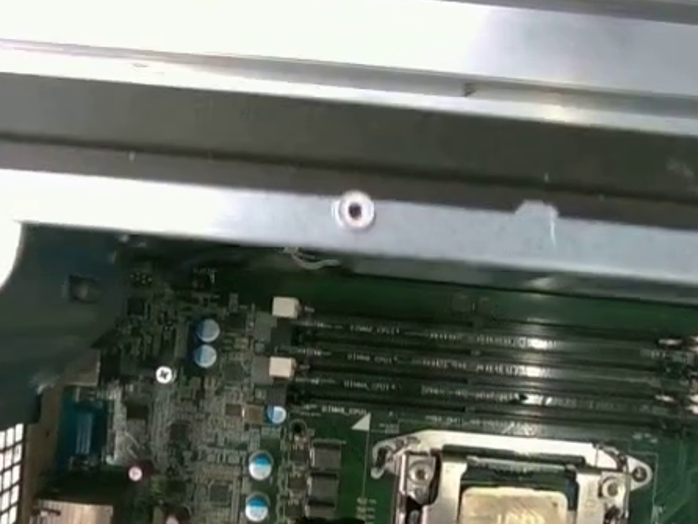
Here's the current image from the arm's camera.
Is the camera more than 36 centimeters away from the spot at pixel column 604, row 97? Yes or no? no
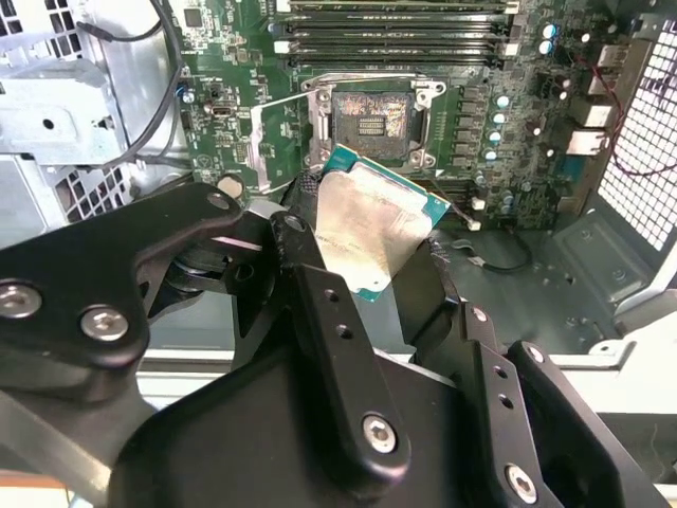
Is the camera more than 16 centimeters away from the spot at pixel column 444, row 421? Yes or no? no
